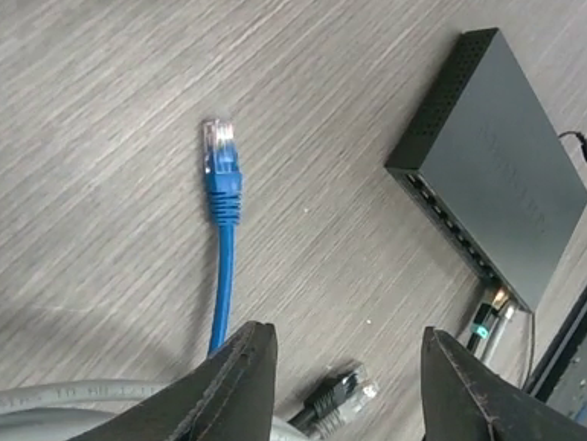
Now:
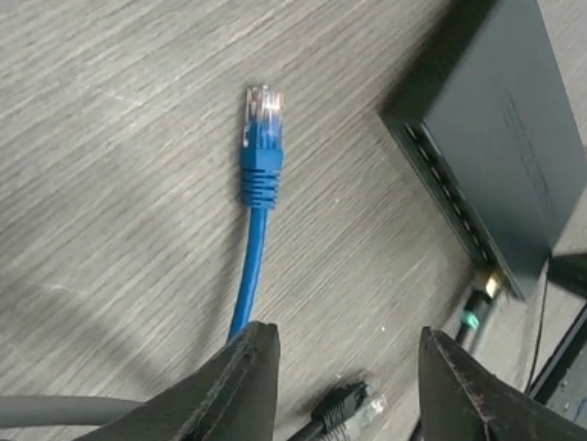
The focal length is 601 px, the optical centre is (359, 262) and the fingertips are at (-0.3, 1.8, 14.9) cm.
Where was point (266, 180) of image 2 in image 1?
[228, 200]
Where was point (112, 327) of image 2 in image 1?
[111, 337]
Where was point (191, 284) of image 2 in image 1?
[177, 296]
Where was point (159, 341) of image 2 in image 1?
[155, 345]
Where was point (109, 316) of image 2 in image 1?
[107, 328]
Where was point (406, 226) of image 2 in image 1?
[379, 226]
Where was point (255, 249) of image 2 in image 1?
[226, 262]
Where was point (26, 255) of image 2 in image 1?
[30, 285]
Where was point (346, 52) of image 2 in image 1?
[298, 79]
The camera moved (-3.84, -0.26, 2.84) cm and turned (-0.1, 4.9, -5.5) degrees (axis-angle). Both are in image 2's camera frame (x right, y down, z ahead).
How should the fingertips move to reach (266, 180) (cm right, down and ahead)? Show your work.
Same point in image 1: (228, 200)
Lens distortion: small
With the camera's turn undone = (228, 200) rotated by (0.1, -4.9, 5.5) degrees = (180, 182)
Parallax in x = 180 - 266 = -86 px
Pixels from centre = 180 - 359 = -179 px
Depth = (focal length · move right - pixels from centre · move ahead) / parallax = (601 · (-3.84) - (-179) · 2.84) / (-86) = (-2307.84 - (-508.36)) / (-86) = -1799.48 / (-86) = 20.9 cm
Right of the camera = (x - centre x) · depth / focal length = (266 - 359) · 20.9 / 601 = -3.2 cm
Down from the camera = (y - centre y) · depth / focal length = (180 - 262) · 20.9 / 601 = -2.9 cm
From the fingertips = (right, down, depth) - fingertips = (-3.2, -2.9, 20.9) - (-0.3, 1.8, 14.9) = (-2.9, -4.7, 6.0) cm
Would closing now pinch that exact spot? no
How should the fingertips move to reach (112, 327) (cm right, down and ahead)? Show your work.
Same point in image 1: (111, 337)
Lens distortion: small
With the camera's turn undone = (111, 337) rotated by (0.1, -4.9, 5.5) degrees = (42, 311)
Parallax in x = 42 - 112 = -70 px
Pixels from centre = 42 - 359 = -317 px
Depth = (focal length · move right - pixels from centre · move ahead) / parallax = (601 · (-3.84) - (-317) · 2.84) / (-70) = (-2307.84 - (-900.28)) / (-70) = -1407.56 / (-70) = 20.1 cm
Right of the camera = (x - centre x) · depth / focal length = (112 - 359) · 20.1 / 601 = -8.3 cm
Down from the camera = (y - centre y) · depth / focal length = (327 - 262) · 20.1 / 601 = 2.2 cm
From the fingertips = (right, down, depth) - fingertips = (-8.3, 2.2, 20.1) - (-0.3, 1.8, 14.9) = (-8.0, 0.4, 5.2) cm
Would closing now pinch that exact spot? no
